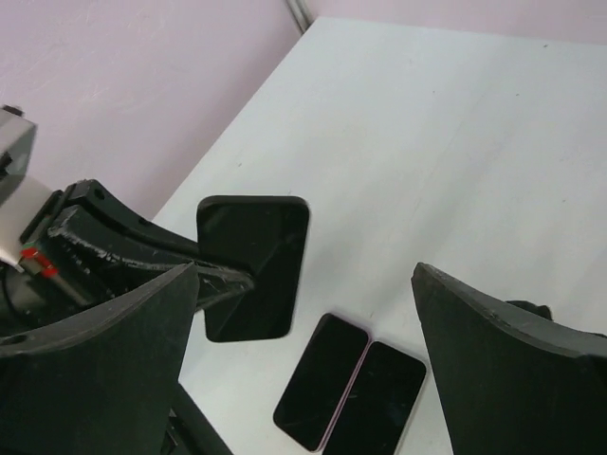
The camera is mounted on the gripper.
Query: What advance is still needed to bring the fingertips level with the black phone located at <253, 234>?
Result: 69 mm
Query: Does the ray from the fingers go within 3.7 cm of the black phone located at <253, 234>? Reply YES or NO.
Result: NO
